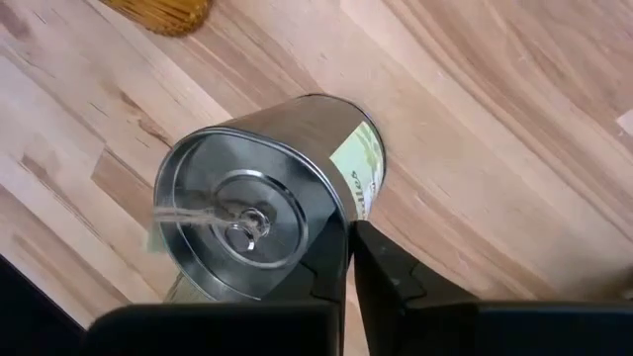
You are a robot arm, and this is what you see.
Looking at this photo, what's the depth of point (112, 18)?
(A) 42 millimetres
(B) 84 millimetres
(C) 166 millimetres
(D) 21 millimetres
C
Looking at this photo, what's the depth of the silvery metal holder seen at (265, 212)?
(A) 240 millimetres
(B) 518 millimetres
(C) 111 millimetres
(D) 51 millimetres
C
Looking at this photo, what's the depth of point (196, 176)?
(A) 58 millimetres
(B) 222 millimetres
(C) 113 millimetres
C
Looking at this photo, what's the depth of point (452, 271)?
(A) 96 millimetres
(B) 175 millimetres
B
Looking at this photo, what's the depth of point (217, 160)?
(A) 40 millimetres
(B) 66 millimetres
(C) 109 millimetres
C
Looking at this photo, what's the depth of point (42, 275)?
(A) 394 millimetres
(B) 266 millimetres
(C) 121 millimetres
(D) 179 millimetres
B
